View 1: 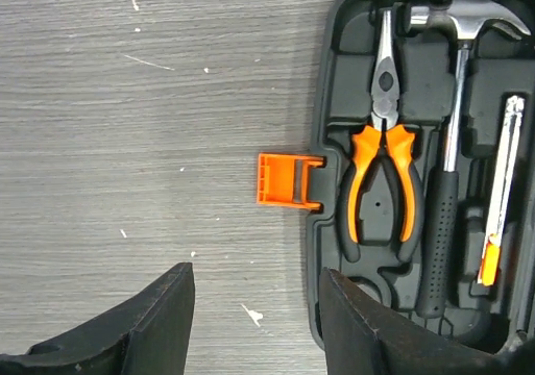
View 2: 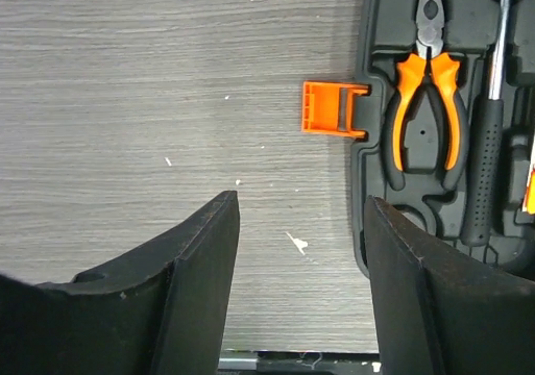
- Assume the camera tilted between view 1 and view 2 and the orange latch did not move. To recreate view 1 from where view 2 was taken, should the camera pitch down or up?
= up
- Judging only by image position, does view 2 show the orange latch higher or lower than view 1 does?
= higher
